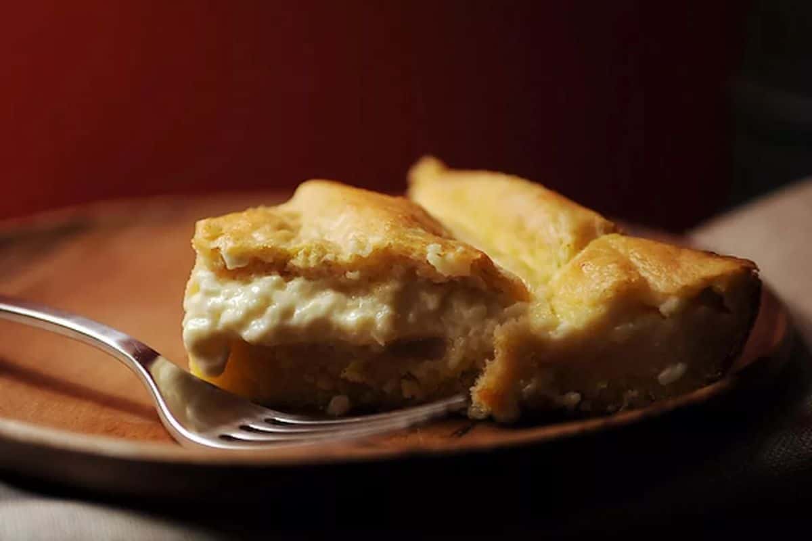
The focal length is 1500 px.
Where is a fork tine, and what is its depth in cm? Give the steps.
Location: (340, 429)
Endpoints: (222, 435), (459, 405)
Size in pixels = √((459 - 222)² + (435 - 405)²) = 239 px
Physical size ≈ 4.9 cm
Distance = focal length × physical size / size in pixels = 1500 × 4.9 / 239 = 30.8 cm
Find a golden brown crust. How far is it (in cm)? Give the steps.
Location: (344, 241)
Endpoints: (197, 226), (521, 285)
Size in pixels = √((521 - 197)² + (285 - 226)²) = 329 px
Physical size ≈ 7.1 cm
Distance = focal length × physical size / size in pixels = 1500 × 7.1 / 329 = 32.4 cm
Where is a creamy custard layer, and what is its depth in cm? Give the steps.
Location: (325, 313)
Endpoints: (186, 316), (503, 308)
Size in pixels = √((503 - 186)² + (316 - 308)²) = 317 px
Physical size ≈ 6.8 cm
Distance = focal length × physical size / size in pixels = 1500 × 6.8 / 317 = 32.2 cm
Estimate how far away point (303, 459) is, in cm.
26.7
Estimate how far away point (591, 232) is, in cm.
34.9
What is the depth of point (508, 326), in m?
0.315
